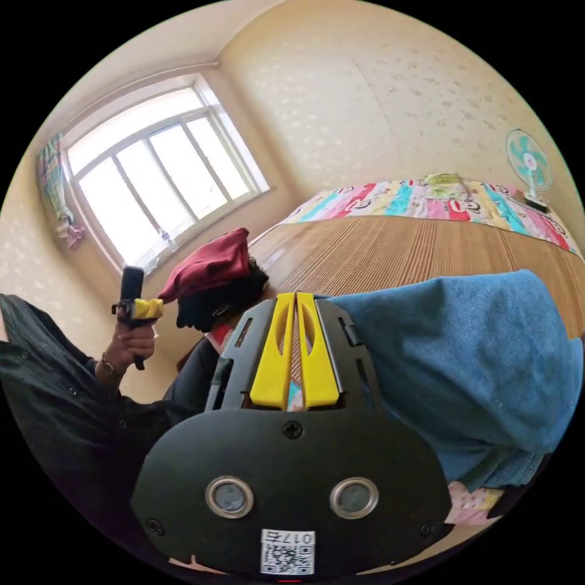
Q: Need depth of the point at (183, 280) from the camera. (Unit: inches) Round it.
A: 23 inches
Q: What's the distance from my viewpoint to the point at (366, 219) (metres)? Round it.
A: 0.92 metres
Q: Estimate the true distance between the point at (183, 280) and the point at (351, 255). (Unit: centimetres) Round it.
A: 71 centimetres
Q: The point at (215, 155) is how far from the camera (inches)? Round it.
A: 66 inches
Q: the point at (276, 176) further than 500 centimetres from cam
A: no
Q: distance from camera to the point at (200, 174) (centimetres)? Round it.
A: 166 centimetres
